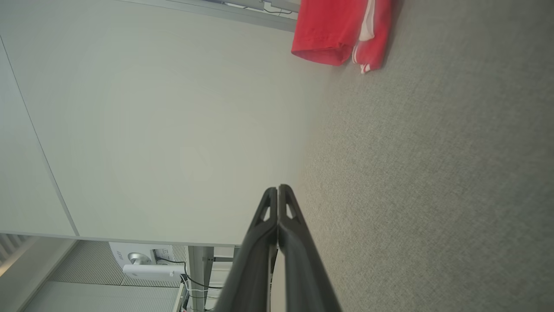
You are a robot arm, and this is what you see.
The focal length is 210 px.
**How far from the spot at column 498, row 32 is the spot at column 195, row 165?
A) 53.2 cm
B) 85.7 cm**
B)

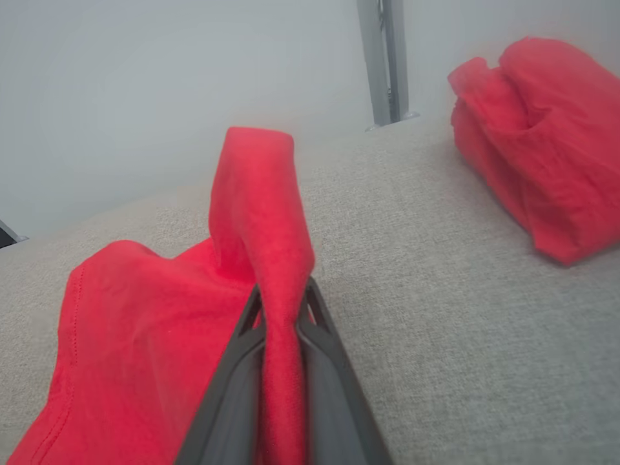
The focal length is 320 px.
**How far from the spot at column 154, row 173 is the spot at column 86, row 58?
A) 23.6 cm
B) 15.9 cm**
A)

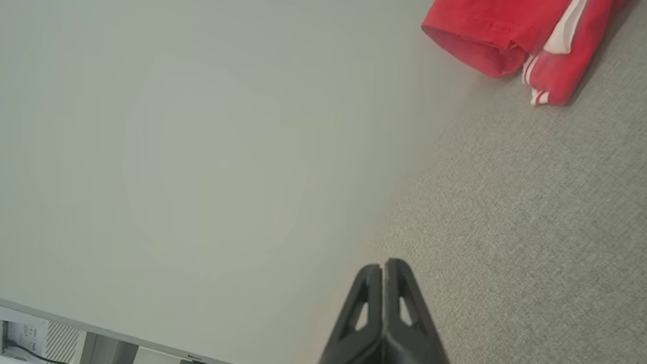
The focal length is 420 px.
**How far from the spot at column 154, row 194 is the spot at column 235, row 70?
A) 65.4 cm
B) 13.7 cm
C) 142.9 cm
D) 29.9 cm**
D)

